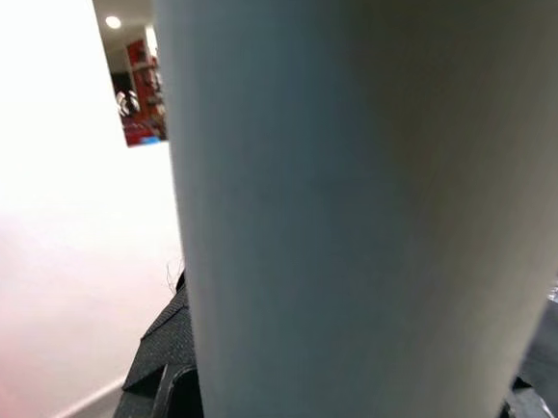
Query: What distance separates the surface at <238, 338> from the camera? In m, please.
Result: About 0.053 meters.
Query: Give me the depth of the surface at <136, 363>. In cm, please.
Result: It's roughly 6.8 centimeters from the lens.
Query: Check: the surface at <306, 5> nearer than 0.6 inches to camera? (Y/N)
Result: N
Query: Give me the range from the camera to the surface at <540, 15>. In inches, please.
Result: It's about 1.4 inches away.
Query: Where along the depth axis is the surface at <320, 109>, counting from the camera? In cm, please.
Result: It's roughly 3.8 centimeters from the lens.
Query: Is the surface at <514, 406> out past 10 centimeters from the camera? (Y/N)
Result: N
